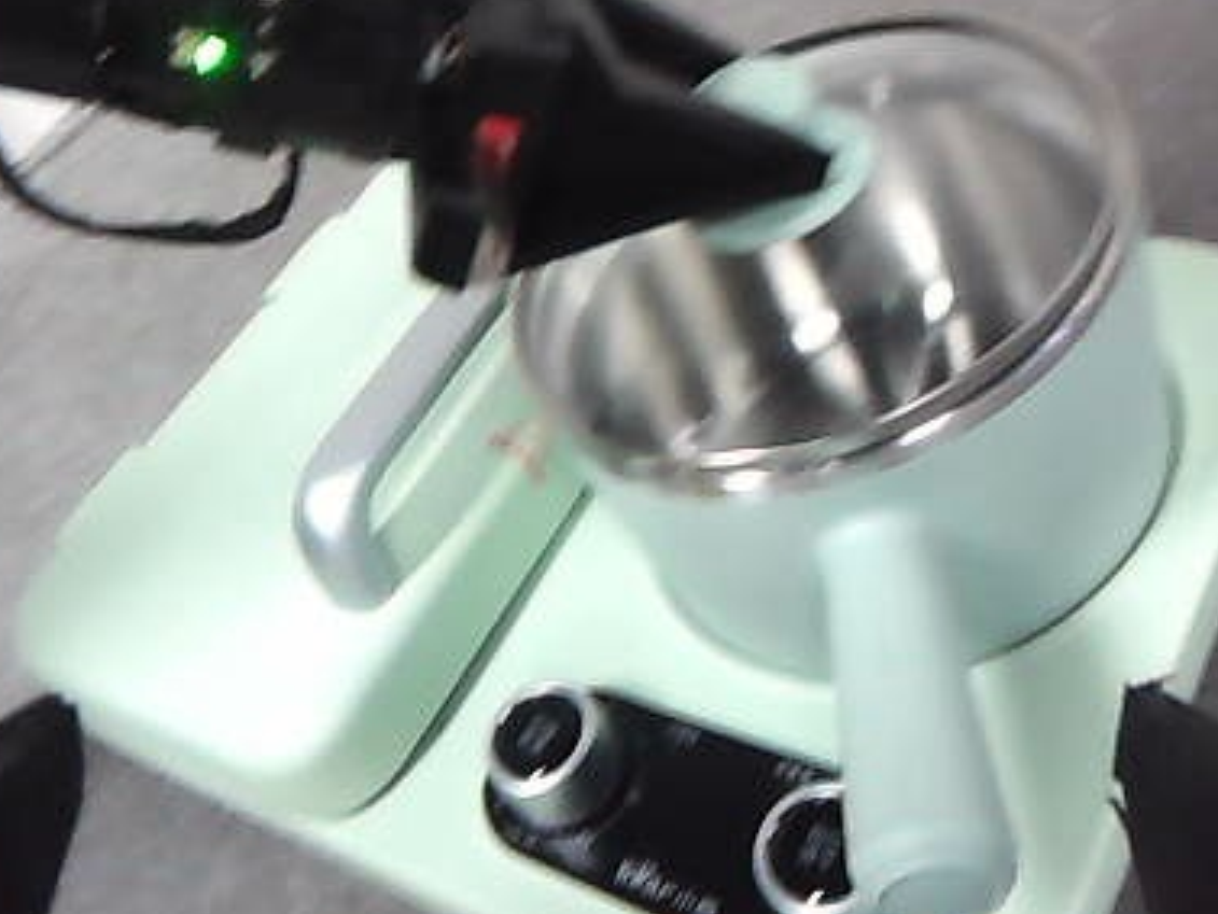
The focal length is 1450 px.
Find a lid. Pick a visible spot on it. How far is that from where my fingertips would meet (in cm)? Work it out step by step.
Where the fingertips would meet: at (609, 739), depth ≈ 12.3 cm
Lid: at (760, 347), depth ≈ 39.0 cm
Ahead = object depth − fingertip depth = 39.0 − 12.3 = 26.7 cm
Right of the fingertips ≈ 4.3 cm
Down from the fingertips ≈ -4.1 cm
Straight-line distance = √(ahead² + right² + down²) = √(26.7² + 4.3² + (-4.1)²) = 27.4 cm
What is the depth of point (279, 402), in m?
0.502
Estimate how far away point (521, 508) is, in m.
0.441
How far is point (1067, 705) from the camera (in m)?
0.349
